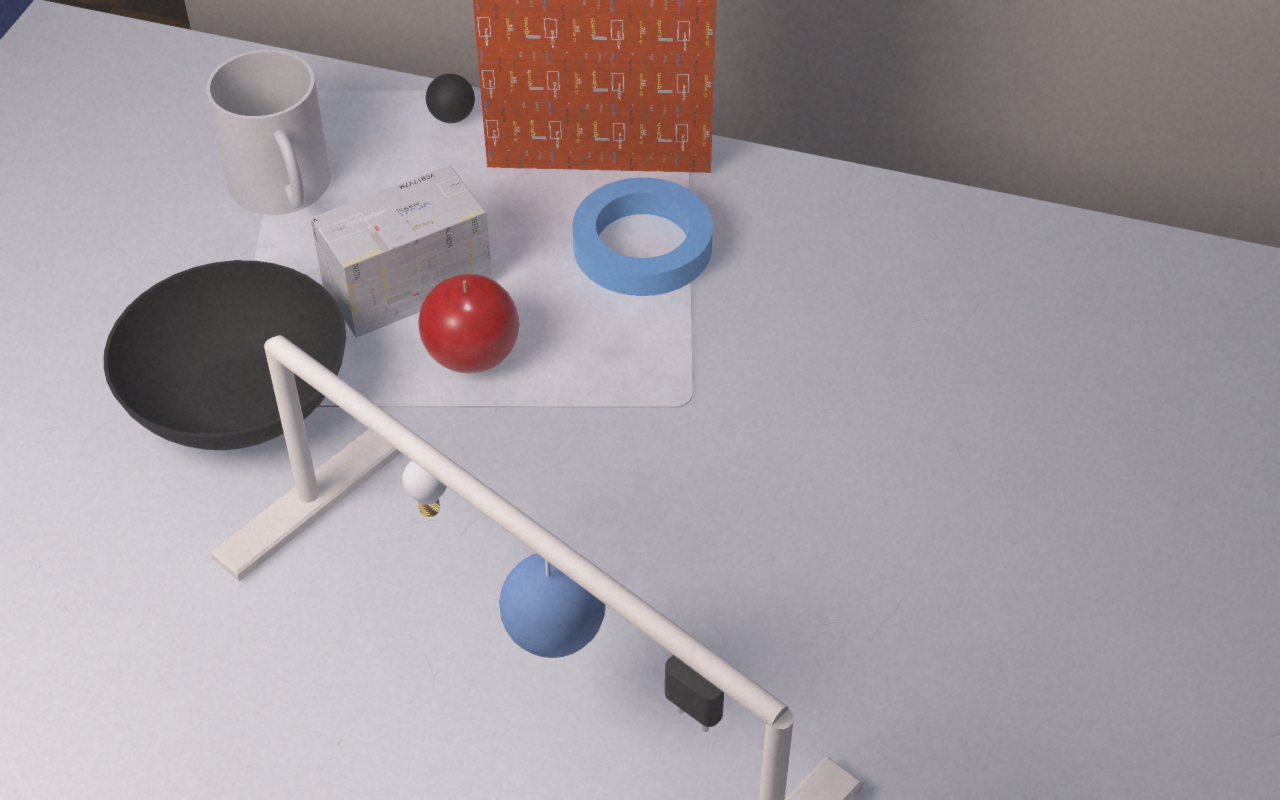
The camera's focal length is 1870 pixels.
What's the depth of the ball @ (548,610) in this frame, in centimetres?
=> 114 centimeters.
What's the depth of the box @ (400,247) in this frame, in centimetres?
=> 143 centimeters.
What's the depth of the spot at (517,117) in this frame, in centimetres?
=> 155 centimeters.
